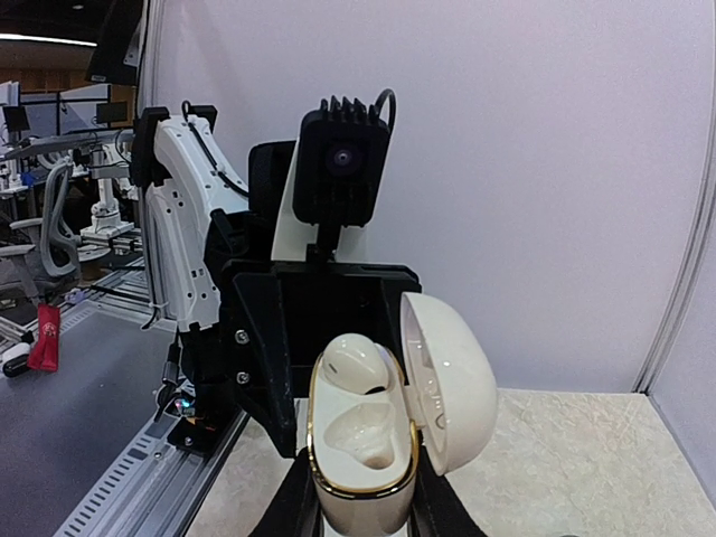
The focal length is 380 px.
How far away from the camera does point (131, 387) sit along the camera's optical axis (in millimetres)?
522

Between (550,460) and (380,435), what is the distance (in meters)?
0.524

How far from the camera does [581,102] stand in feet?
1.600

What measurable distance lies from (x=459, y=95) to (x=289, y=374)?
1.714 ft

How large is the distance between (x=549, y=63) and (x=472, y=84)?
0.132 metres

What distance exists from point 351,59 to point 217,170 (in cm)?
30.5

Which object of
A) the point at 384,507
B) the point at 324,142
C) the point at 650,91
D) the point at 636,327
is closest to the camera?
the point at 384,507

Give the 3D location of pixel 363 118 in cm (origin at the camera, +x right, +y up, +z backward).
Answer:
(0.1, 6.0, -14.7)

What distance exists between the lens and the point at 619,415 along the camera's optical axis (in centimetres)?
52.8

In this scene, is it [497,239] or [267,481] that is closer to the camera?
[267,481]

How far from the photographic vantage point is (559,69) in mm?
477

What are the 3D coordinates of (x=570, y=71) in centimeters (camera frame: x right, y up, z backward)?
(32.5, 30.3, -47.5)

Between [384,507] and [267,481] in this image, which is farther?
[267,481]

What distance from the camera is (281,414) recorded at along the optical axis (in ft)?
0.370

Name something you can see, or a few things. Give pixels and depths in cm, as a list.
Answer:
- seated earbud (352,363): 8.5 cm
- charging case (364,449): 7.0 cm

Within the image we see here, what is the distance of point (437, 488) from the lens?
6.9cm

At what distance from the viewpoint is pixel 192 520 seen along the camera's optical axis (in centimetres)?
33.3

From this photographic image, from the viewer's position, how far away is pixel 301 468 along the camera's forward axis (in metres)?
0.079
